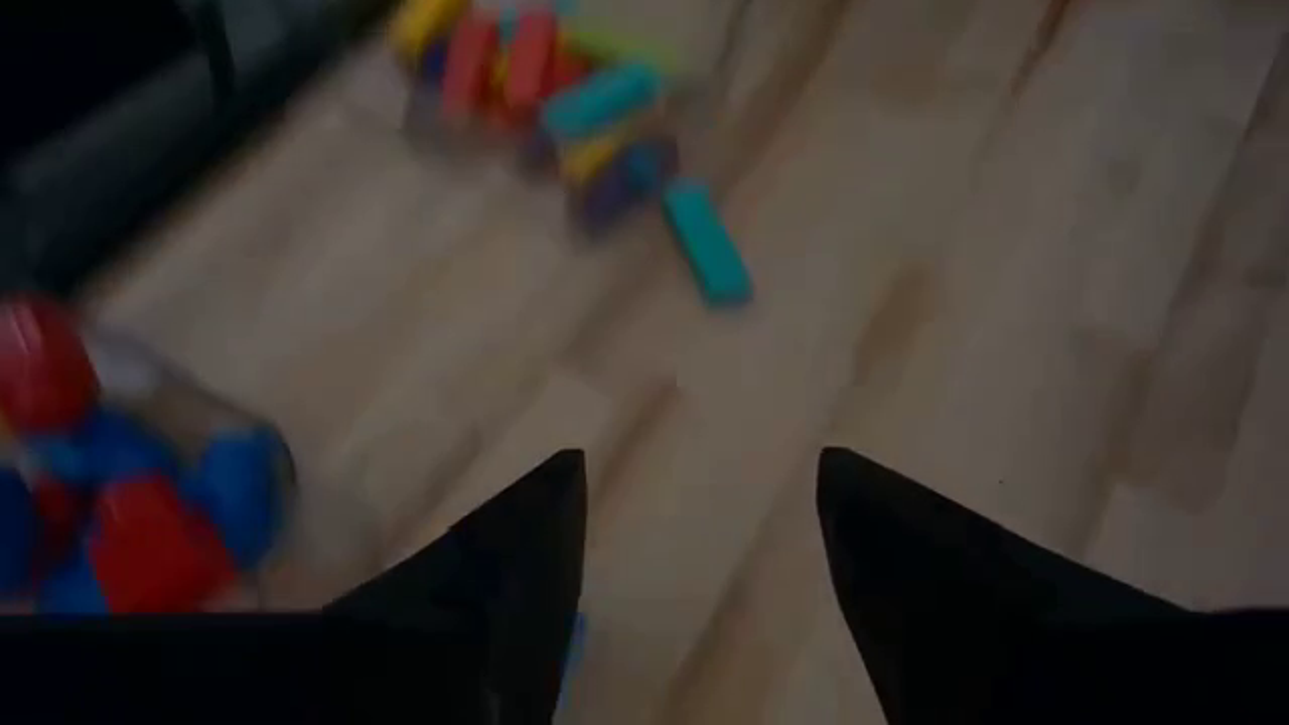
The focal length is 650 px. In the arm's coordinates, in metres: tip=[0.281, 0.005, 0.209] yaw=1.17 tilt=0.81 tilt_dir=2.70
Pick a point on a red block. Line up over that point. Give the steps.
Red block: pixel (164, 564)
Going straight down, the gripper lands at: (652, 614)
Gap right in the image ≈ -0.191 m
Gap up in the image ≈ 0.010 m
Image right, in the arm's axes = (cos(yaw), sin(yaw)) = (cos(1.17), sin(1.17)) = (0.390, 0.921)
Image up, in the arm's axes = (-sin(yaw), cos(yaw)) = (-0.921, 0.390)
Move = gap right × image right + gap up × image up = -0.191 × (0.390, 0.921) + 0.010 × (-0.921, 0.390) = (-0.084, -0.172) m
Goal = tip + move = (0.281, 0.005) + (-0.084, -0.172) = (0.197, -0.167) m
Length of the move = √((-0.084)² + (-0.172)²) = 0.191 m
Already lined up (within 0.02 m)? 0.191 ≥ 0.02, so no
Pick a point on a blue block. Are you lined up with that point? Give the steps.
Blue block: pixel (705, 240)
Going straight down, the gripper lands at: (652, 614)
Gap right in the image ≈ 0.029 m
Gap up in the image ≈ 0.194 m
Image right, in the arm's axes = (cos(yaw), sin(yaw)) = (cos(1.17), sin(1.17)) = (0.390, 0.921)
Image up, in the arm's axes = (-sin(yaw), cos(yaw)) = (-0.921, 0.390)
Move = gap right × image right + gap up × image up = 0.029 × (0.390, 0.921) + 0.194 × (-0.921, 0.390) = (-0.167, 0.102) m
Goal = tip + move = (0.281, 0.005) + (-0.167, 0.102) = (0.114, 0.107) m
Length of the move = √((-0.167)² + 0.102²) = 0.196 m
Lined up (within 0.02 m)? 0.196 ≥ 0.02, so no
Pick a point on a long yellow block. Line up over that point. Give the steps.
Long yellow block: pixel (409, 29)
Going straight down, the gripper lands at: (652, 614)
Gap right in the image ≈ -0.159 m
Gap up in the image ≈ 0.349 m
Image right, in the arm's axes = (cos(yaw), sin(yaw)) = (cos(1.17), sin(1.17)) = (0.390, 0.921)
Image up, in the arm's axes = (-sin(yaw), cos(yaw)) = (-0.921, 0.390)
Move = gap right × image right + gap up × image up = -0.159 × (0.390, 0.921) + 0.349 × (-0.921, 0.390) = (-0.383, -0.010) m
Goal = tip + move = (0.281, 0.005) + (-0.383, -0.010) = (-0.102, -0.005) m
Length of the move = √((-0.383)² + (-0.010)²) = 0.383 m
Already lined up (within 0.02 m)? 0.383 ≥ 0.02, so no
